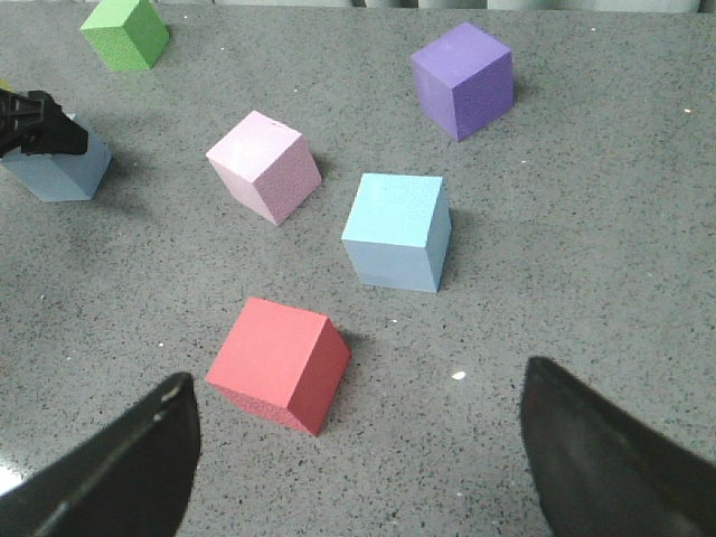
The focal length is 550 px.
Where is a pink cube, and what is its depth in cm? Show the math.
Location: (264, 162)
Opposite edges: (231, 130), (303, 201)
Apparent span = sqrt((303 - 231)**2 + (201 - 130)**2) = 101 px
Actual span ~ 8.4 cm
Distance = focal length * actual span / apparent span = 550 * 8.4 / 101 = 45.7 cm
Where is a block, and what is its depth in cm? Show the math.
Location: (463, 69)
Opposite edges: (422, 106), (511, 50)
Apparent span = sqrt((511 - 422)**2 + (106 - 50)**2) = 105 px
Actual span ~ 8.9 cm
Distance = focal length * actual span / apparent span = 550 * 8.9 / 105 = 46.6 cm
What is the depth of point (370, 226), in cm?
37.4
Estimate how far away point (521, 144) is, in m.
0.46
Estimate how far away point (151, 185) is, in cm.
55.0
